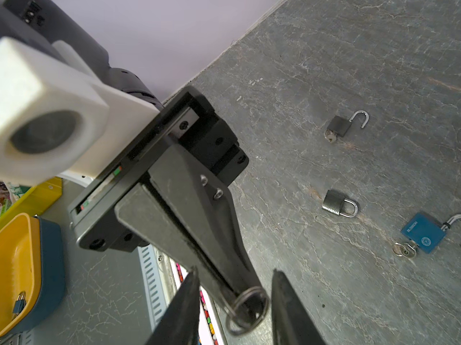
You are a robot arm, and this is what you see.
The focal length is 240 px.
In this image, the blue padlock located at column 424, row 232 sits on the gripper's right.
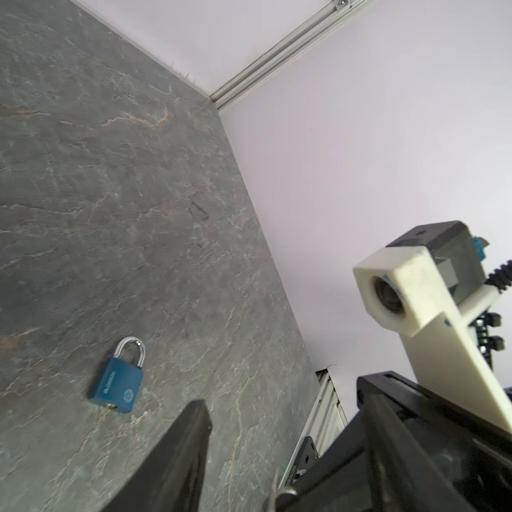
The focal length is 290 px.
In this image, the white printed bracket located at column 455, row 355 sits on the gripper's right.
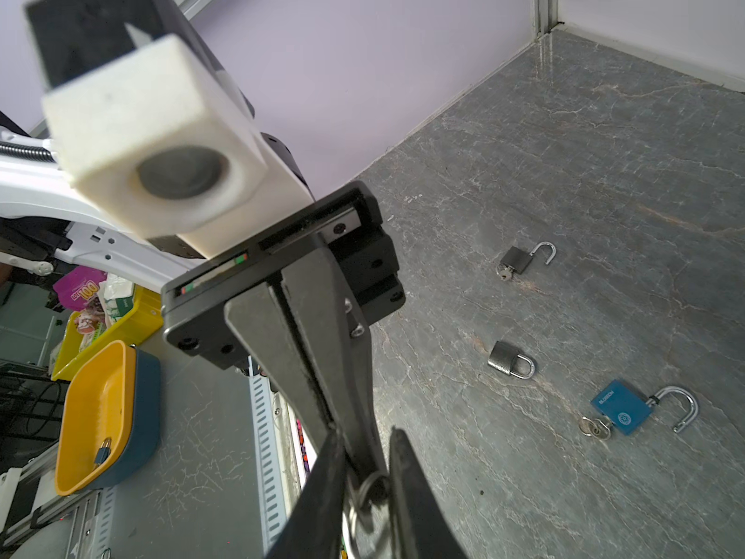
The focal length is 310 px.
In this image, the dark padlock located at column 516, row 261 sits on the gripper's right.
